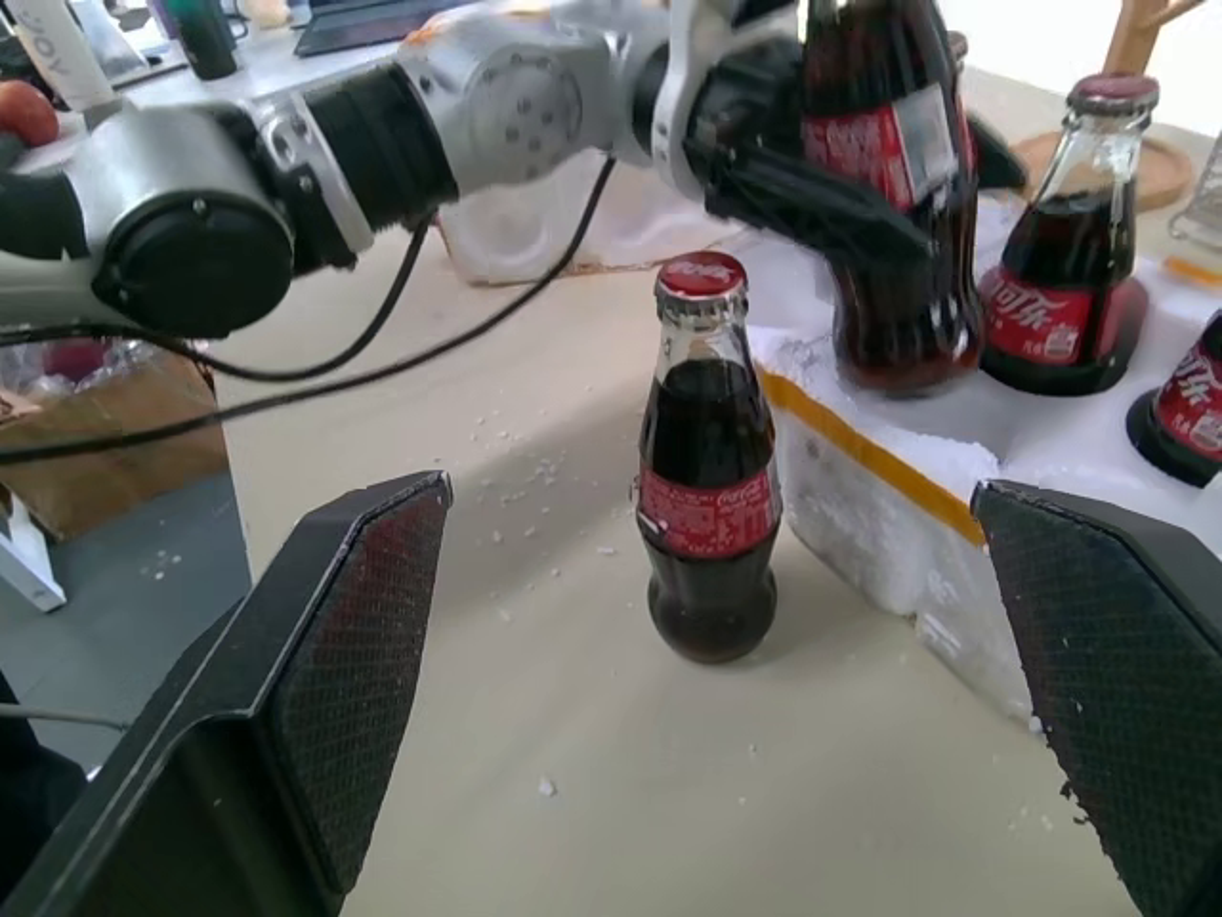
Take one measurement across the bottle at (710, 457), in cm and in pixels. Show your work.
Physical size ~ 4.6 cm
Edge pixels: (642, 457), (772, 457)
Apparent size = 772 - 642 = 130 px
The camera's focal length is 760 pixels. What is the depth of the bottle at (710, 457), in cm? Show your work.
Depth = focal length * physical size / apparent size = 760 * 4.6 / 130 = 26.9 cm
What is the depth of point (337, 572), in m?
0.07
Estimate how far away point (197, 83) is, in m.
1.14
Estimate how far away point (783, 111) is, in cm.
24.8
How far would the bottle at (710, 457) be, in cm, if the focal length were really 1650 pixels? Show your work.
Depth = focal length * physical size / apparent size = 1650 * 4.6 / 130 = 58.4 cm
